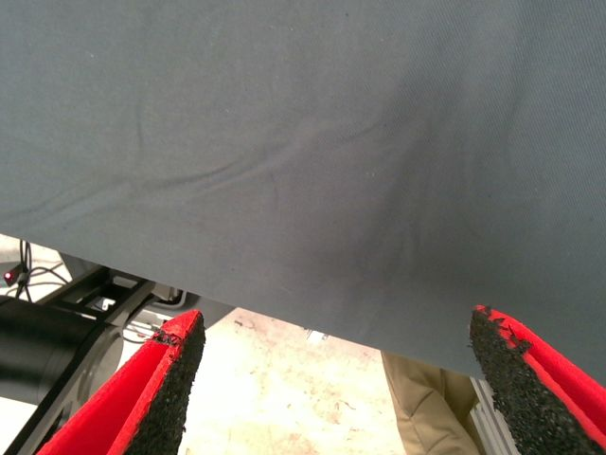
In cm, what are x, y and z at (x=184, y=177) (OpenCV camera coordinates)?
(-7.3, -2.6, 21.3)

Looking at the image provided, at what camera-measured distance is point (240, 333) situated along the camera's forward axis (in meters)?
1.292

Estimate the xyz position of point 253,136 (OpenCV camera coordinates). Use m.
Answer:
(-0.031, -0.047, 0.202)

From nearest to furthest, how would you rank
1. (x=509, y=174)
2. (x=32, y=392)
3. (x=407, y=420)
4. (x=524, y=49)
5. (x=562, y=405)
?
(x=562, y=405) → (x=524, y=49) → (x=509, y=174) → (x=32, y=392) → (x=407, y=420)

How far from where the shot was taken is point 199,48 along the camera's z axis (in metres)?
0.183

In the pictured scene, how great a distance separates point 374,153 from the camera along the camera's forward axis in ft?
0.667

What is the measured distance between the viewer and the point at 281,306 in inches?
9.92

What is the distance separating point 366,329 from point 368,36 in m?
0.185

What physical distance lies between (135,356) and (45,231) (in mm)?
206

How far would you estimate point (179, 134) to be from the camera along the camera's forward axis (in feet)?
0.662

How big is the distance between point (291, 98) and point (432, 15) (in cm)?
7.9

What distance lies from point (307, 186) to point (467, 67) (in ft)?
0.341

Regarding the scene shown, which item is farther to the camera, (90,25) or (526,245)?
(526,245)

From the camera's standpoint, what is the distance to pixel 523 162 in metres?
0.202

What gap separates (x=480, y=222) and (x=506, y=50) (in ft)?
0.309

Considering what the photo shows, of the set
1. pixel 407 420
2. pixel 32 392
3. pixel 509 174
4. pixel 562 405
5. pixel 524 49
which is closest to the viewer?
pixel 562 405

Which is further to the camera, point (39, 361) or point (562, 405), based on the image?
point (39, 361)

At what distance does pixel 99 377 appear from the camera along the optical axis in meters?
0.494

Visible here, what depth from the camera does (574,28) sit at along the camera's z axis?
0.570 ft

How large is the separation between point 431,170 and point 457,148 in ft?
0.059

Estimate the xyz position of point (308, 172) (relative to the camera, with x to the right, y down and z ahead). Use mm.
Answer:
(0, -29, 210)

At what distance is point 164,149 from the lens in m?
0.206
